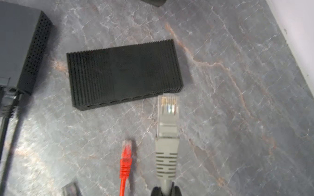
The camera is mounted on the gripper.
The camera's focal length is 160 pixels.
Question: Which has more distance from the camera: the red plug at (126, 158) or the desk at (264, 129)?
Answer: The desk

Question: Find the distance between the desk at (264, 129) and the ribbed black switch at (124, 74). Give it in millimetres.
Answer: 222 millimetres

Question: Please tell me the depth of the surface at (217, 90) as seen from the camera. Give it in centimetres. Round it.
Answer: 24 centimetres

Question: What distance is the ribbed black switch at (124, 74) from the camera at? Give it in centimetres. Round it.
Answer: 20 centimetres

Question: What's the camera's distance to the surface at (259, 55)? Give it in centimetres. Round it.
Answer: 26 centimetres

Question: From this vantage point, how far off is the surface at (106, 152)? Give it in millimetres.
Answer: 207 millimetres

